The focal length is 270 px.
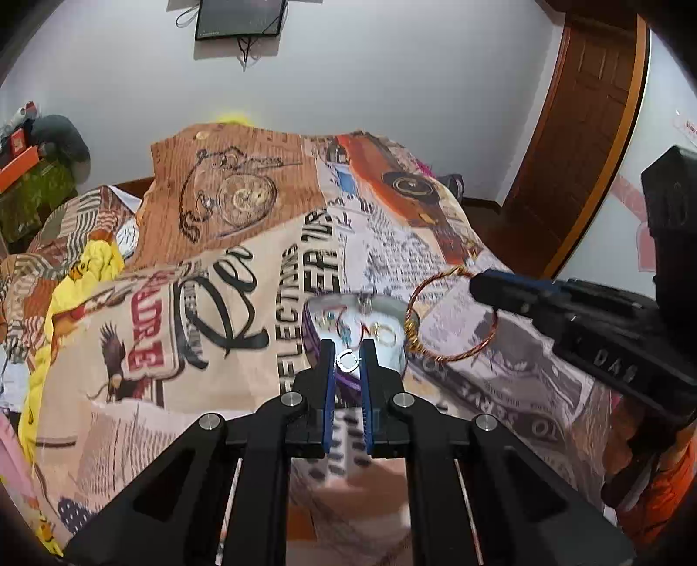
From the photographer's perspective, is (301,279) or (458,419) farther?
(301,279)

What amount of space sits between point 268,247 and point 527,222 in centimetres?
211.3

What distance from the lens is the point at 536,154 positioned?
1.525 m

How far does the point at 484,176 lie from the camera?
6.032 ft

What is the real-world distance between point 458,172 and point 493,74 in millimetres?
818

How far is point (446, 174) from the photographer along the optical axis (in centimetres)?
174.4

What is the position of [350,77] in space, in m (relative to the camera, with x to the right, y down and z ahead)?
(0.005, -1.060, 1.104)

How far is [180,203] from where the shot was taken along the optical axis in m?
0.459

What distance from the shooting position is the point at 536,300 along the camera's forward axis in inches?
4.35

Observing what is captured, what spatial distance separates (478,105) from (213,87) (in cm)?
161.0

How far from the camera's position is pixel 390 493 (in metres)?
0.129

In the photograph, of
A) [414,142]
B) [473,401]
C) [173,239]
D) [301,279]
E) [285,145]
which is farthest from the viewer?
[414,142]

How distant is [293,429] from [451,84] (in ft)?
5.961

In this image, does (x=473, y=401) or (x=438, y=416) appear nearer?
(x=438, y=416)

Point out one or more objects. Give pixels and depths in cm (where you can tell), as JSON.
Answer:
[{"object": "purple heart-shaped tin", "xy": [394, 314], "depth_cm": 24.8}, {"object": "bedspread", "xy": [244, 278], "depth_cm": 29.6}, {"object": "small silver ring", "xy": [348, 360]}, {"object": "wooden door", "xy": [579, 130]}, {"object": "bangle", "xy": [451, 320]}, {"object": "yellow cloth", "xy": [87, 270]}]

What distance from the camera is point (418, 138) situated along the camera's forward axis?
148.1cm

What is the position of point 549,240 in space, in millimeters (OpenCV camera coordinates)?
(1487, -301, 1565)

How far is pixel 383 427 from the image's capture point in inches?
2.78
